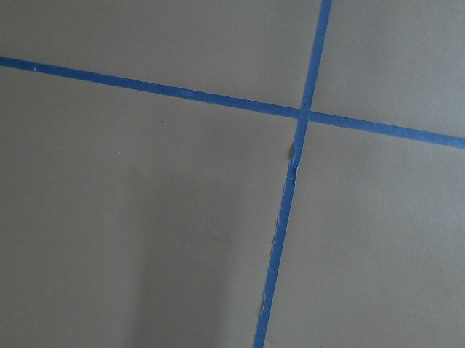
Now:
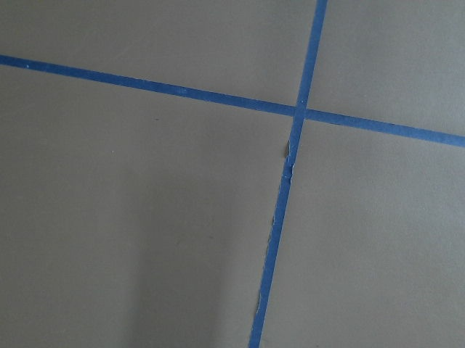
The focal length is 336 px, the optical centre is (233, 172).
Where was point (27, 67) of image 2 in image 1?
[34, 69]
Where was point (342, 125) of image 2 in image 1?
[346, 127]
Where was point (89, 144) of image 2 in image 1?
[95, 146]
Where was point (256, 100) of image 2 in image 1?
[260, 102]
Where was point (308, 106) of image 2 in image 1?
[312, 109]
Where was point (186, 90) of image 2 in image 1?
[191, 92]
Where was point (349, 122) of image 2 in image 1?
[353, 125]
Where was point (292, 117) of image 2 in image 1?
[296, 119]
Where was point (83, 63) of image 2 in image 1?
[90, 66]
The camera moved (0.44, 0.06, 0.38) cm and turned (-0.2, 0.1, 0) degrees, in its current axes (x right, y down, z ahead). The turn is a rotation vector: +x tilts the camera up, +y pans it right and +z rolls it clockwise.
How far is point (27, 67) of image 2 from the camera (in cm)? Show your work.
Match in image 1: (34, 69)
Lens distortion: small
Without the rotation = (34, 69) rotated by (0.2, -0.1, 0) degrees = (33, 68)
Shift in x = 33 - 27 = 6 px, too small to triangulate
Depth by eye ≈ 35.4 cm
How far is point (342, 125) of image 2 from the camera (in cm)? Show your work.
Match in image 1: (346, 127)
Lens distortion: small
Without the rotation = (346, 127) rotated by (0.2, -0.1, 0) degrees = (345, 126)
Shift in x = 345 - 342 = 3 px, too small to triangulate
Depth by eye ≈ 33.1 cm
